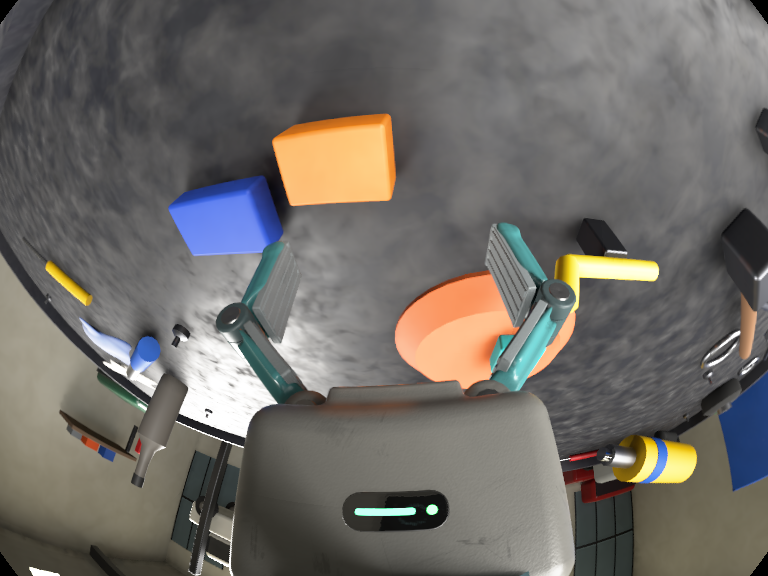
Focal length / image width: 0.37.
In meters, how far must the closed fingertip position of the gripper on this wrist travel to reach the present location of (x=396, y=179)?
0.084

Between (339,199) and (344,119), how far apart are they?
0.053 meters

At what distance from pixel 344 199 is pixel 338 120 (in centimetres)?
5.3

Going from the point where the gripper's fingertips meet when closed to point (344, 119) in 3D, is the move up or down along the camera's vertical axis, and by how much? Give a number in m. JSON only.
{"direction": "up", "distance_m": 0.088}

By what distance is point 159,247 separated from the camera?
0.272 metres

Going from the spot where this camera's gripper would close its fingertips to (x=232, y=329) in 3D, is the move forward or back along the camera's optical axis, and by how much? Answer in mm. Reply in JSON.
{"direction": "back", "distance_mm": 44}

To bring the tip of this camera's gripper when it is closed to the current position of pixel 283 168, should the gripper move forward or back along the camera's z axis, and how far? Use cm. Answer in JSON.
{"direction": "forward", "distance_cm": 2.2}

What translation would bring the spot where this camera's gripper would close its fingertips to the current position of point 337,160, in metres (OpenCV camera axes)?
(-0.031, -0.056, 0.016)

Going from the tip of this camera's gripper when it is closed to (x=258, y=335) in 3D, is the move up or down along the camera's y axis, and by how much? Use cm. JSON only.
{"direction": "down", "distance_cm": 3.5}

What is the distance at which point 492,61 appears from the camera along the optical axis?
0.402 ft

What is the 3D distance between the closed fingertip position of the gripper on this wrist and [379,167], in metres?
0.054

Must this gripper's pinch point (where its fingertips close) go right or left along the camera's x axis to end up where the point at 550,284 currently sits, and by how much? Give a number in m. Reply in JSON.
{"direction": "right", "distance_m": 0.058}

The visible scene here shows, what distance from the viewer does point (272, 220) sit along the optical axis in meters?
0.215

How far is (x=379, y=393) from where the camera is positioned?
0.204ft

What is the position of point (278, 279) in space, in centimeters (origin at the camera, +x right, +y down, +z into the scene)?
(-4.5, -0.4, 11.5)

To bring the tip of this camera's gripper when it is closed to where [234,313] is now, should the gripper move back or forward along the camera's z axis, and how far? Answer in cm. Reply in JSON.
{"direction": "back", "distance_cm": 4.0}

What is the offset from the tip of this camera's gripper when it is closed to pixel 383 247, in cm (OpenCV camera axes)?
(-0.4, -1.6, 10.5)

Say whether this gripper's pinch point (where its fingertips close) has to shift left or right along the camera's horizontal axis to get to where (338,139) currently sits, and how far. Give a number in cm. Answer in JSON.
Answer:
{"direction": "left", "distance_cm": 2.9}

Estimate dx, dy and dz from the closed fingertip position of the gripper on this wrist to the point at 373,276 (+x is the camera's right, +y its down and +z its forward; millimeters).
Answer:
(-13, 8, 131)

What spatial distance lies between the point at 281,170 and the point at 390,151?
0.228 ft
